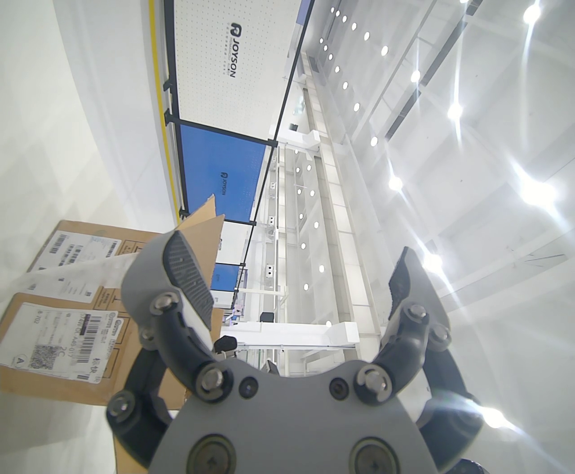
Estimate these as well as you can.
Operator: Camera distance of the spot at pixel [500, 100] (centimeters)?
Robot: 328
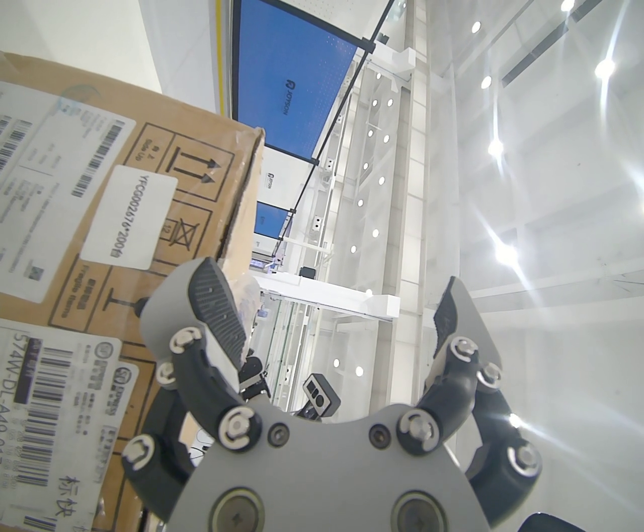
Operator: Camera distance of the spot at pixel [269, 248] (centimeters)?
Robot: 564
